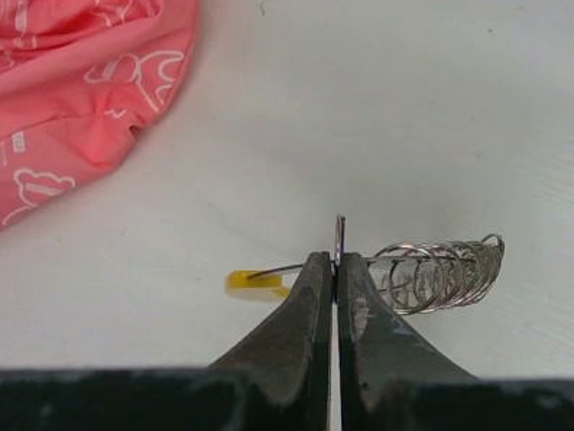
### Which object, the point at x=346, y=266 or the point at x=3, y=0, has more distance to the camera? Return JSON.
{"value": "point at x=3, y=0"}

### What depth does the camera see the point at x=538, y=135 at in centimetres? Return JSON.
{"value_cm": 27.7}

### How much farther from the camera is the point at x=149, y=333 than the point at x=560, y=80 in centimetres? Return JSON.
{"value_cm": 5.5}

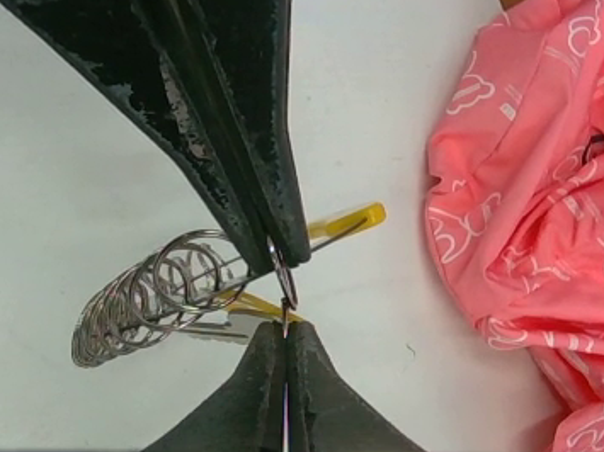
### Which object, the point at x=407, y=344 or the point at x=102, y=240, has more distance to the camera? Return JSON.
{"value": "point at x=407, y=344"}

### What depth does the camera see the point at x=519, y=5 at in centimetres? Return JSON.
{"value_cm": 46.1}

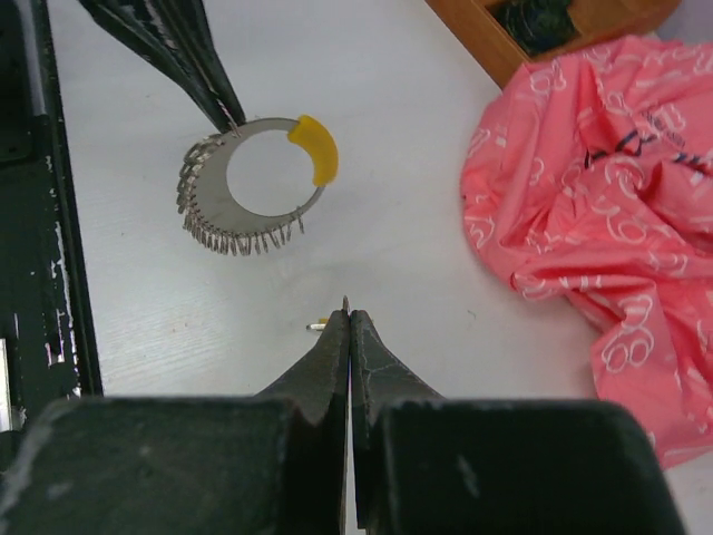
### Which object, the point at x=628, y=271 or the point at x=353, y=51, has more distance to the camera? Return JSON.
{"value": "point at x=353, y=51"}

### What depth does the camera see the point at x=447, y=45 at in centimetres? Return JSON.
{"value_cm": 49.8}

